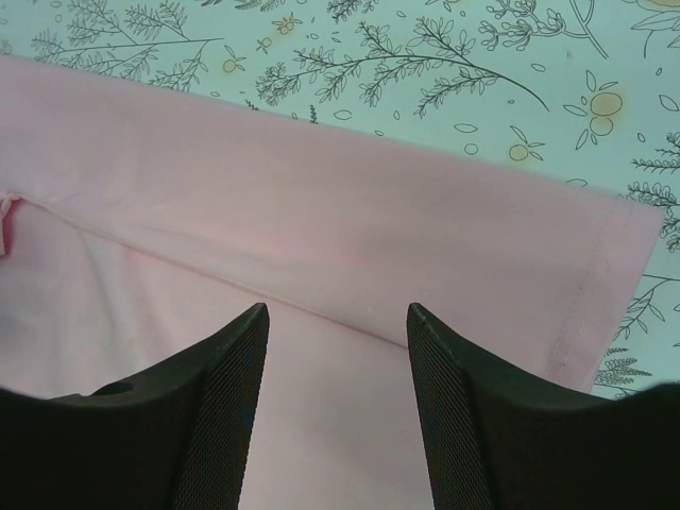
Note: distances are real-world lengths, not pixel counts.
The point at (293, 200) from the point at (19, 278), distance? Reply in plain English.
Straight line: 23.3 centimetres.
Give the depth of the point at (293, 200) relative to the camera. Reply in plain English.
I'd say 24.0 centimetres.
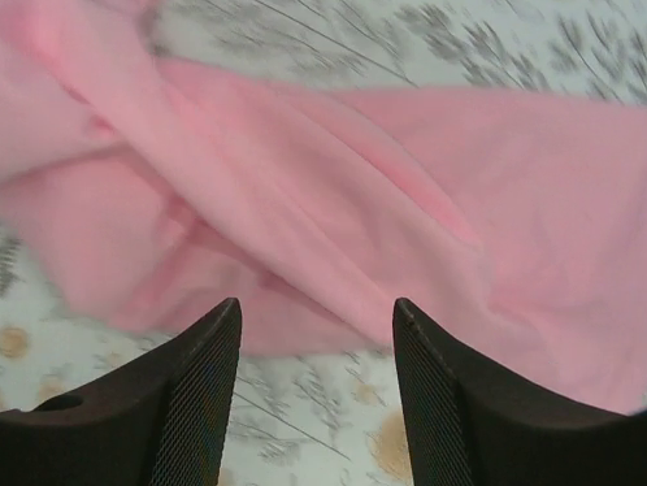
The point at (18, 157) from the point at (474, 319), distance? Reply in plain English.
Straight line: 22.5 centimetres.
Give the depth of the point at (528, 351) relative to the camera. Reply in plain English.
I'd say 30.8 centimetres.
